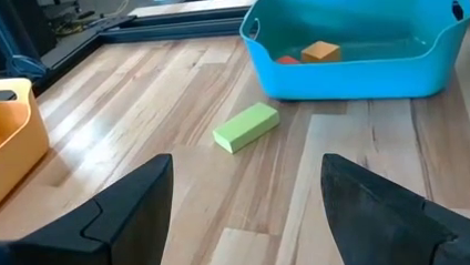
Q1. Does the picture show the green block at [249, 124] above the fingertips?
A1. Yes

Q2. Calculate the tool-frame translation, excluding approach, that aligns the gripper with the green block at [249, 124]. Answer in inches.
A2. right 0.7; down 3.0

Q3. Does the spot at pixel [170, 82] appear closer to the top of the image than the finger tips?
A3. Yes

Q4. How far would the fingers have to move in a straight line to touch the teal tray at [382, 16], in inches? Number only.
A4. 15.0

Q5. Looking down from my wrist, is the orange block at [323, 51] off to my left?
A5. No

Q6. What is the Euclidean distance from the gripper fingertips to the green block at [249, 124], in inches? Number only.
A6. 9.2

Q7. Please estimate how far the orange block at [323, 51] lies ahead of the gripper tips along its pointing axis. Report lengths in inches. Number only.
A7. 11.6

